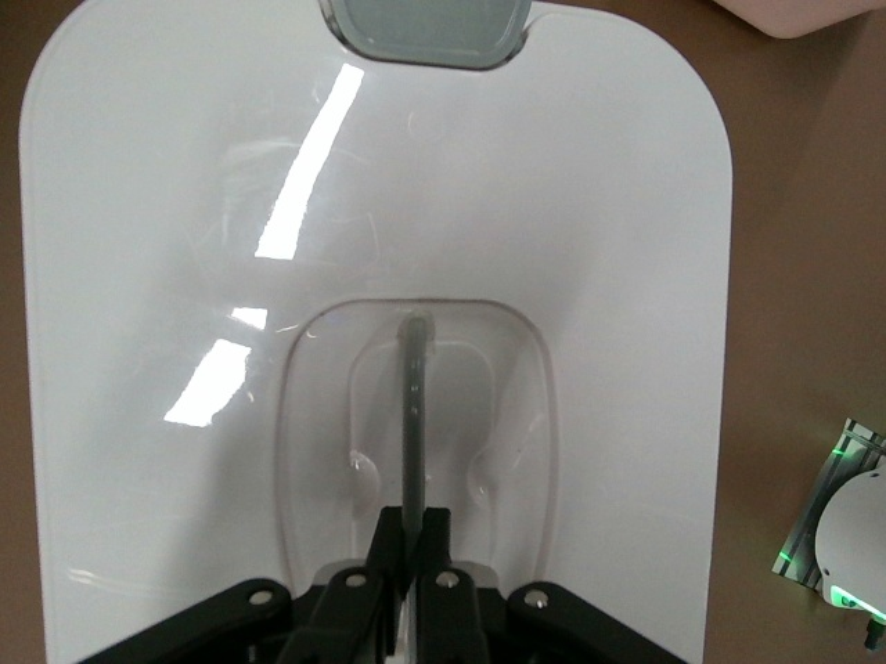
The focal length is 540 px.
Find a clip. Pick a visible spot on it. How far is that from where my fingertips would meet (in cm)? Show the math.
Where the fingertips would meet: at (413, 540), depth ≈ 16.4 cm
Clip: at (422, 32), depth ≈ 17.8 cm
Ahead = object depth − fingertip depth = 17.8 − 16.4 = 1.4 cm
Right of the fingertips ≈ 0.2 cm
Down from the fingertips ≈ -16.4 cm
Distance = √(ahead² + right² + down²) = √(1.4² + 0.2² + (-16.4)²) = 16.5 cm
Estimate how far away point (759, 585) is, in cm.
58.5
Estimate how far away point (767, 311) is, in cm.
53.6
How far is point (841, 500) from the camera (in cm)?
58.7
